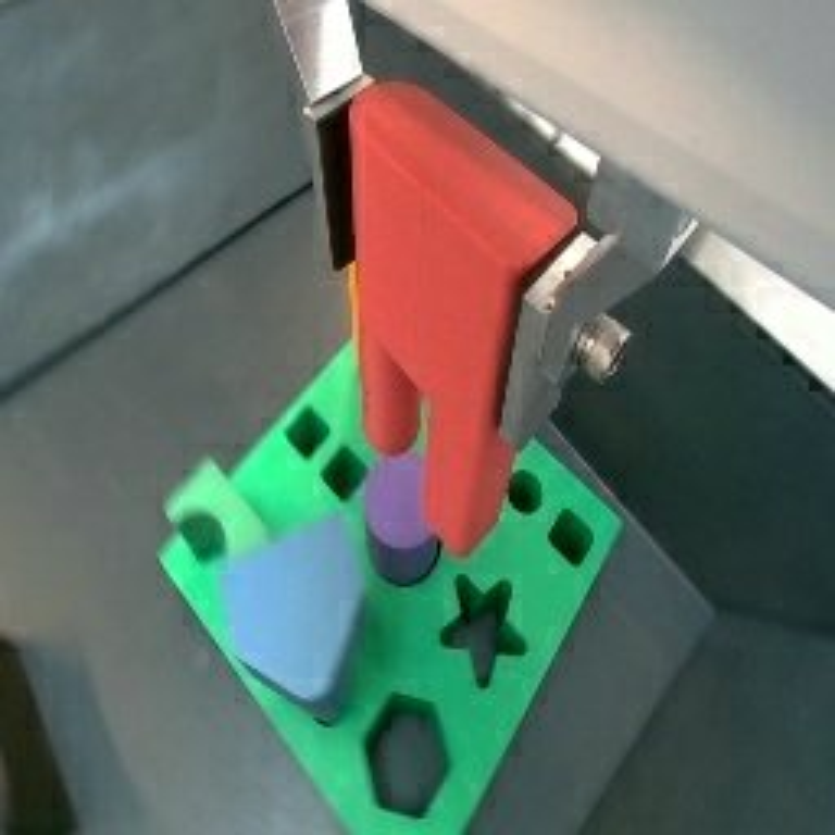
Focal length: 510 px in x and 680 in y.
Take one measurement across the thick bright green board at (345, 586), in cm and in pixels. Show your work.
True size ≈ 24.0 cm
Edge pixels: (173, 496), (538, 686)
Size in the image = √((538 - 173)² + (686 - 496)²) = 411 px
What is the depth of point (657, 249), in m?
0.09
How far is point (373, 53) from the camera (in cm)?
47.7
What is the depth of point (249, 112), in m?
0.53
